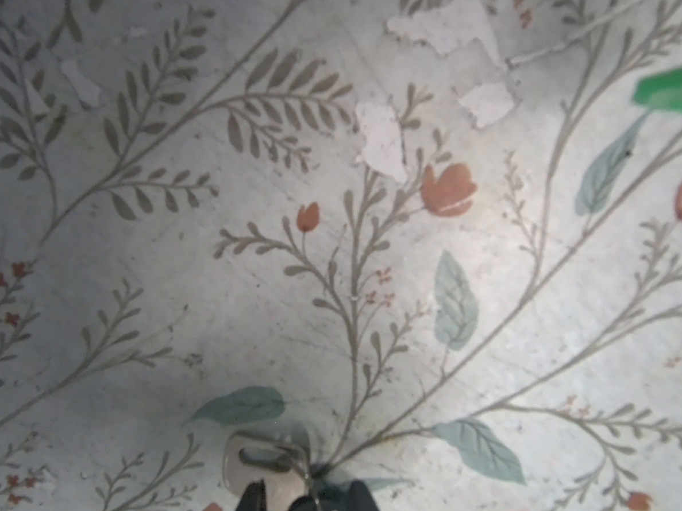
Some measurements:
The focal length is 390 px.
Kindly provide the distance between the point at (674, 288) and the point at (165, 469). Measure in centimeters. Answer: About 14.0 cm.
Estimate the distance from the camera to the point at (101, 305). Measure in centimeters. Answer: About 9.3 cm.
depth from camera for the point at (562, 267)
Measure in centimeters. Answer: About 9.9 cm.
Camera-to-point at (674, 288) range (centimeters)? Answer: About 10.2 cm.
